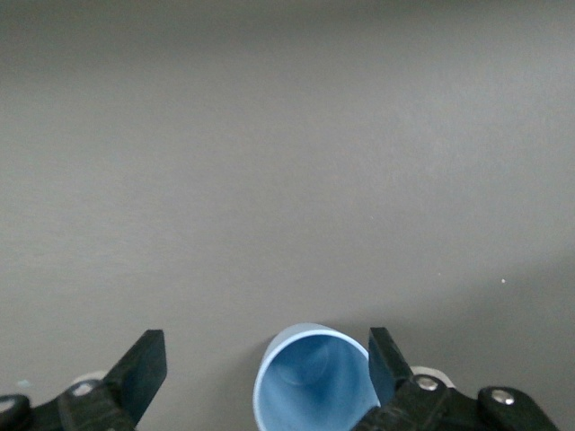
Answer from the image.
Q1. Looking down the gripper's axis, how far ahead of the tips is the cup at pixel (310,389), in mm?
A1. 130

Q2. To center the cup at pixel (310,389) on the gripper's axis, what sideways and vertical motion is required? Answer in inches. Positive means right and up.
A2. (1.1, -3.8)

